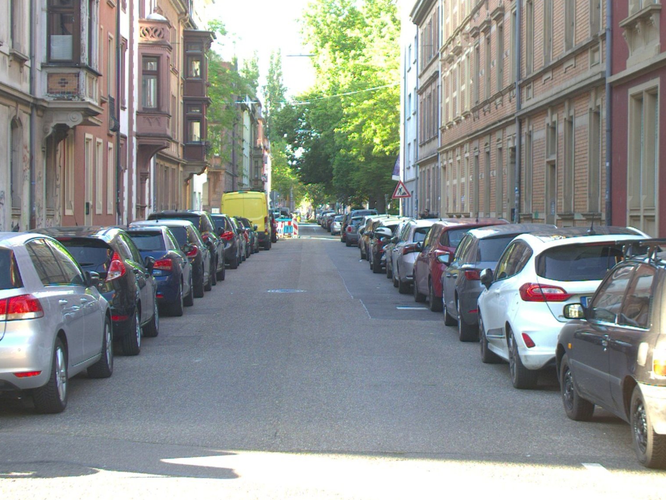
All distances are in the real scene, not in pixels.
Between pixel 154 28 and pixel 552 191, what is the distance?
22028 mm

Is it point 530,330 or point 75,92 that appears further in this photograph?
point 75,92

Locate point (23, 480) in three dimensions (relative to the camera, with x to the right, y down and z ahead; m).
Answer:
(-1.84, 1.36, 9.00)

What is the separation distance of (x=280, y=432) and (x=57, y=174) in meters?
25.4

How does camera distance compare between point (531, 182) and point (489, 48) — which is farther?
point (489, 48)

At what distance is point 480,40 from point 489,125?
12.9ft

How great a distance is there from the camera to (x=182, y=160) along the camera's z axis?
68.4 meters

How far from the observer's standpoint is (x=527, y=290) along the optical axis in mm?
14141

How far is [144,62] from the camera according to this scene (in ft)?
174

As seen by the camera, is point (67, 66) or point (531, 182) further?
point (531, 182)

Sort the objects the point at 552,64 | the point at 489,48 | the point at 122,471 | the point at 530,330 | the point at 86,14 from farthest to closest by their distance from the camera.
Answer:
the point at 489,48
the point at 552,64
the point at 86,14
the point at 530,330
the point at 122,471

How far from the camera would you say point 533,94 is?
4060 cm

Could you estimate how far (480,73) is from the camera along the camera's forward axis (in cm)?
5461

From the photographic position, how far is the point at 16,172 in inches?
1229

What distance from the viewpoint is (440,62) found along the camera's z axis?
74664mm

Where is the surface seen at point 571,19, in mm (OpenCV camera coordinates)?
(5521, -5299, 34951)

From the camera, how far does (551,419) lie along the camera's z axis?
12.2 m

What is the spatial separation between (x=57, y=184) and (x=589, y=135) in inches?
487

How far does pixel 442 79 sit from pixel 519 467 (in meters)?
60.5

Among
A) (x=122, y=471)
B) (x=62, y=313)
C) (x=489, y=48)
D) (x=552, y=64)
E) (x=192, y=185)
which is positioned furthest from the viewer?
(x=192, y=185)

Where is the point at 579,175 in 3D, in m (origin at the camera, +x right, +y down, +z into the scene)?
(5.51, -1.66, 33.79)

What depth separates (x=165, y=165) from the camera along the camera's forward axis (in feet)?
202

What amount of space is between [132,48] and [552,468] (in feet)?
137
